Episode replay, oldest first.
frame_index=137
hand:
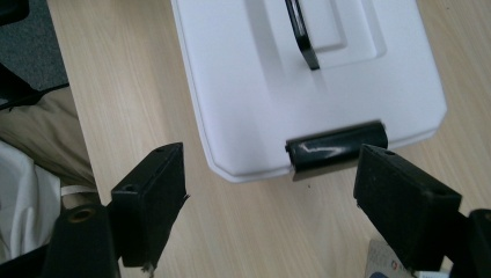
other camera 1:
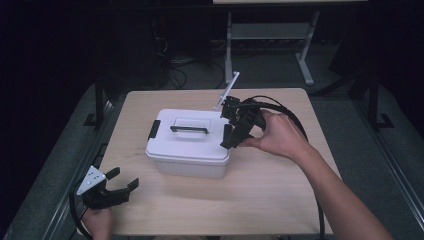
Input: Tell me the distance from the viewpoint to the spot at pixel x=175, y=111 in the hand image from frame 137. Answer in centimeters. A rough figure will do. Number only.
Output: 32
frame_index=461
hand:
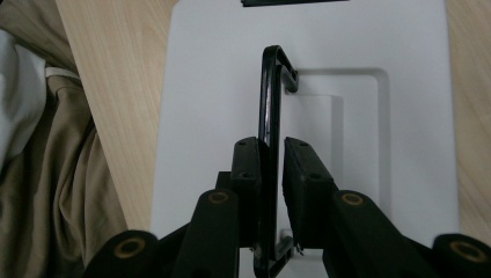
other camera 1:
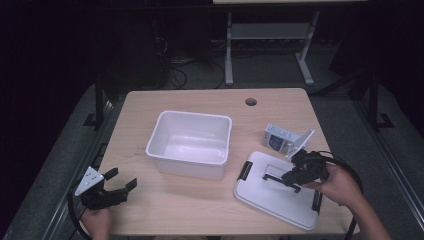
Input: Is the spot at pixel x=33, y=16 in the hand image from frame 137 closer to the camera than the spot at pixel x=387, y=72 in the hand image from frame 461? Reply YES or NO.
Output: NO
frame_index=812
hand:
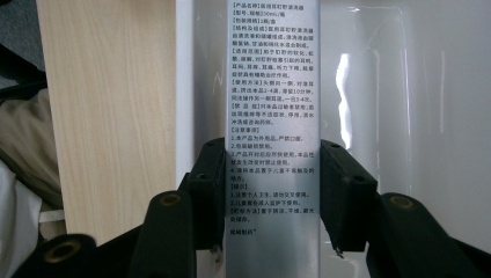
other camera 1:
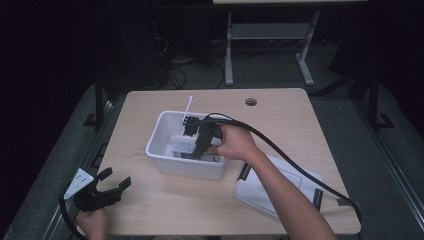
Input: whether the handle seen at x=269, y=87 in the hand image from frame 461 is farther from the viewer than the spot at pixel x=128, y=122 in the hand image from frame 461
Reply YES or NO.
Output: NO
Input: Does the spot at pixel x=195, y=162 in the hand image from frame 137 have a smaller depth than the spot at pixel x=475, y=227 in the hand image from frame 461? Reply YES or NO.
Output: NO
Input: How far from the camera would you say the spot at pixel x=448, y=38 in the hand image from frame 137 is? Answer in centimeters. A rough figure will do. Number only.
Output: 34
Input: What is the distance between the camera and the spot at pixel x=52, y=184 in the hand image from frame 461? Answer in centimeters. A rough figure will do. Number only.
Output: 28
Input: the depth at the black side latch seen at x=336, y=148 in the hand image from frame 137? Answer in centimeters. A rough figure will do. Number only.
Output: 17
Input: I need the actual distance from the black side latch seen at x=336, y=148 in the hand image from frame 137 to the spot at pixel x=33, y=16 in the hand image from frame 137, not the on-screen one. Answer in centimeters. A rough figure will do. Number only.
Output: 133
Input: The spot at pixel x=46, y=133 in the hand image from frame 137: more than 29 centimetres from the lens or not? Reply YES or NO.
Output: YES
